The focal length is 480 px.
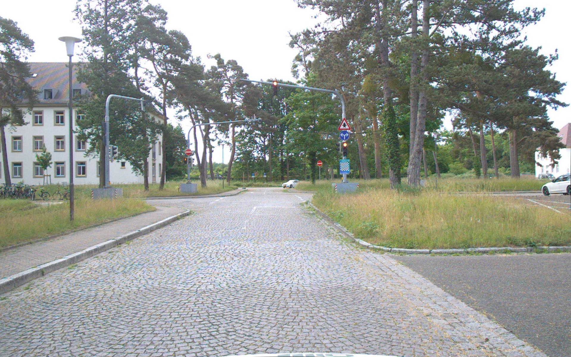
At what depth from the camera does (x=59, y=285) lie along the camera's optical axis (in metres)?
7.33

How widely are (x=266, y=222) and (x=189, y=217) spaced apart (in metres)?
5.45

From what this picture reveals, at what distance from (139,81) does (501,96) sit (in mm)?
32442

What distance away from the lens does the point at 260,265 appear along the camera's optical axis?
8.35m

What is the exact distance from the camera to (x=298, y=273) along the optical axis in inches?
304

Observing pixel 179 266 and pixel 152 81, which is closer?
pixel 179 266

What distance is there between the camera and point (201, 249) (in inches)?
421

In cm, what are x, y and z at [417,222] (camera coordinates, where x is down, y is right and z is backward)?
(109, 308, -1156)

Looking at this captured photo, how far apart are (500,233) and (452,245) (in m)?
1.27

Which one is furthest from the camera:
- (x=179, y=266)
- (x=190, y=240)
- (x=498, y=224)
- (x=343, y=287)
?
(x=190, y=240)

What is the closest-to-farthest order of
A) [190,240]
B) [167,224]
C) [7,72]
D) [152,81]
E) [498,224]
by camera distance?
[498,224], [190,240], [167,224], [152,81], [7,72]

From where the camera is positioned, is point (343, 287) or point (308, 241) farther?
point (308, 241)

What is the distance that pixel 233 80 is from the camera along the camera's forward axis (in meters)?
71.1

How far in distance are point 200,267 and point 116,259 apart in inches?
96.9

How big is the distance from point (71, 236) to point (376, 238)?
8030 mm

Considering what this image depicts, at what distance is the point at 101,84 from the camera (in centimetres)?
4208

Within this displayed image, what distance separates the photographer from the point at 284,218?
1820 cm

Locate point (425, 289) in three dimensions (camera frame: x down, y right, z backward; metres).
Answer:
(1.56, 1.95, -6.92)

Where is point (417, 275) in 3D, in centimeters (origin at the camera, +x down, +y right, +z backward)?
(155, 207, -780)

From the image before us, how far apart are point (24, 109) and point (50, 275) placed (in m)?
69.4

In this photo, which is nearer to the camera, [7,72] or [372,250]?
[372,250]

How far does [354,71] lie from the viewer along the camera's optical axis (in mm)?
29323

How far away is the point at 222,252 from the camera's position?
9.98 meters
